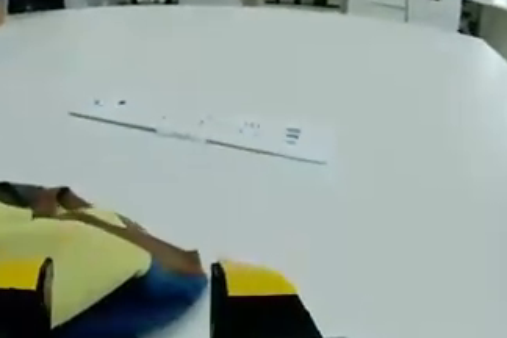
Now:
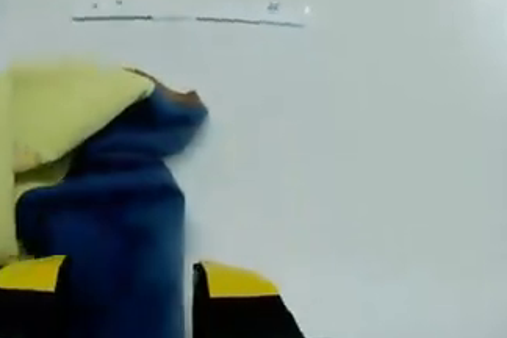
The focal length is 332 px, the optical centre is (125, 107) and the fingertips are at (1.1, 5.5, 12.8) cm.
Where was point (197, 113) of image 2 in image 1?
[197, 285]
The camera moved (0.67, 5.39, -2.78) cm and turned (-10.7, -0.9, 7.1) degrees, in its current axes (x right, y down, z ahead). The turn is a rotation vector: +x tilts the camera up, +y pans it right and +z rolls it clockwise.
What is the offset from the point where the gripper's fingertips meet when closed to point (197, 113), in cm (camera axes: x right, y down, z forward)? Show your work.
Match in image 1: (197, 285)
Lens distortion: too large to triangulate
Depth ~ 20.6 cm
Right of the camera = (x - centre x) * depth / focal length = (197 - 125) * 20.6 / 332 = 4.5 cm
Down from the camera = (y - centre y) * depth / focal length = (113 - 107) * 20.6 / 332 = 0.4 cm
Offset = (right, down, depth) - fingertips = (4.5, 0.4, 20.6) - (1.1, 5.5, 12.8) = (3.4, -5.1, 7.8) cm
Is that point where the fingertips would close? no
